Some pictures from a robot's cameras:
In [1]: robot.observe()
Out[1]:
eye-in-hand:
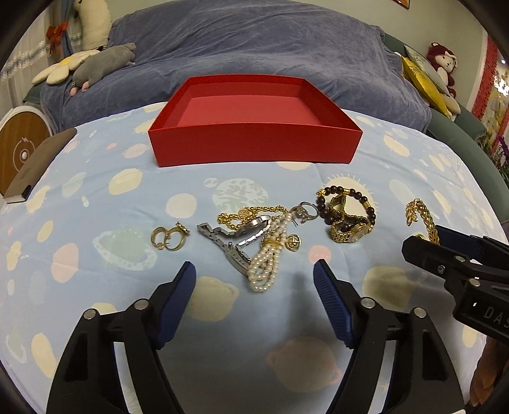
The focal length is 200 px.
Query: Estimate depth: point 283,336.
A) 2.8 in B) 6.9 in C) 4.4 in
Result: C
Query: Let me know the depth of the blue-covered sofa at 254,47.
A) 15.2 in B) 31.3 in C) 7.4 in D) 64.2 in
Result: B
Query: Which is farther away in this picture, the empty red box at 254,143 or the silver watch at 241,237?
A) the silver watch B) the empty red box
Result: B
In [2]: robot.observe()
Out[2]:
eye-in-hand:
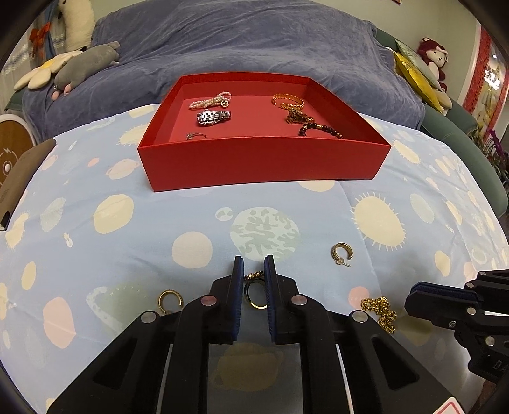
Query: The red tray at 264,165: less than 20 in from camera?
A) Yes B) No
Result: A
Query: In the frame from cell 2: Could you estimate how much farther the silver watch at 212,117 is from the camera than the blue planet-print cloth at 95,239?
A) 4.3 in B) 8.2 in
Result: A
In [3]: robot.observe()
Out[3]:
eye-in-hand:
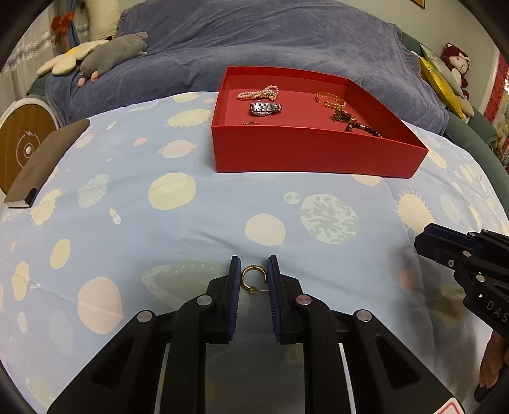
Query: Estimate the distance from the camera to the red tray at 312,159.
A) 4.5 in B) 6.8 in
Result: B
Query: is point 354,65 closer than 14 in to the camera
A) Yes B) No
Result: B
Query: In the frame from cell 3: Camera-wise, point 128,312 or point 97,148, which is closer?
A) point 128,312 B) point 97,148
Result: A
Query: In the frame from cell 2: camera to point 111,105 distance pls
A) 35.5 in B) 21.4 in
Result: B
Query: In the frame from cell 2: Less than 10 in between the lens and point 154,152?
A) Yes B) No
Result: A
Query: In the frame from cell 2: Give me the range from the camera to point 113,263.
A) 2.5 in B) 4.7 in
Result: B
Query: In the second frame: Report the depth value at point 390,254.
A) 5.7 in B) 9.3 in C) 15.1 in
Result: A
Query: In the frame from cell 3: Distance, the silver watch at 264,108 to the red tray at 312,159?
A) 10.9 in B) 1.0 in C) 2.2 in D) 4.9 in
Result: D
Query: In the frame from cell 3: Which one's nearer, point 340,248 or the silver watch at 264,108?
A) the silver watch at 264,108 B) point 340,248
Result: B
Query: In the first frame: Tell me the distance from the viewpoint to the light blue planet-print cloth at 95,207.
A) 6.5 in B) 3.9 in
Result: A
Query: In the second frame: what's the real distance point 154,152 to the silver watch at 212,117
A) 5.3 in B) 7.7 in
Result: A
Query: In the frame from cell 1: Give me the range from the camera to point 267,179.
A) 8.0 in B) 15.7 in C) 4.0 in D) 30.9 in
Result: A
